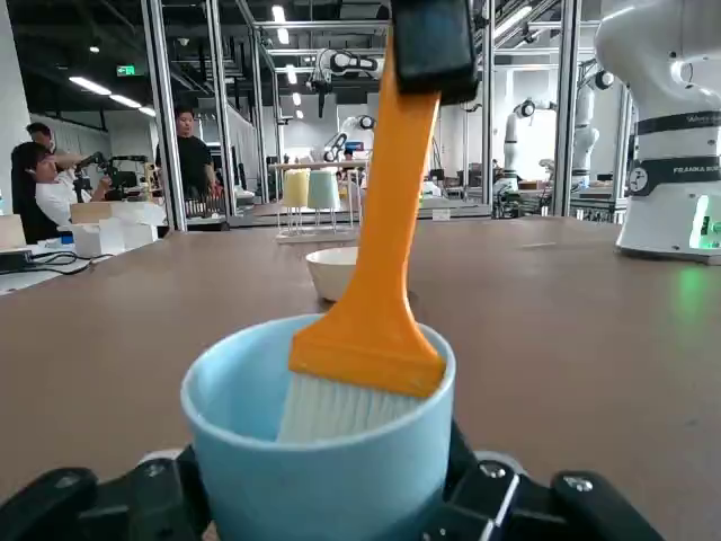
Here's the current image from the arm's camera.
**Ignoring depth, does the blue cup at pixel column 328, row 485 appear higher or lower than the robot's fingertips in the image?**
lower

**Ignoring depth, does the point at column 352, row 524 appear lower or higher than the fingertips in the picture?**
lower

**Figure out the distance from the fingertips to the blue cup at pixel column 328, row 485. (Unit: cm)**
about 6.9 cm

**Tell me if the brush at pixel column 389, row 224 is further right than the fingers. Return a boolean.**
true

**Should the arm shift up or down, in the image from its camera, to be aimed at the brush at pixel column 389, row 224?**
up

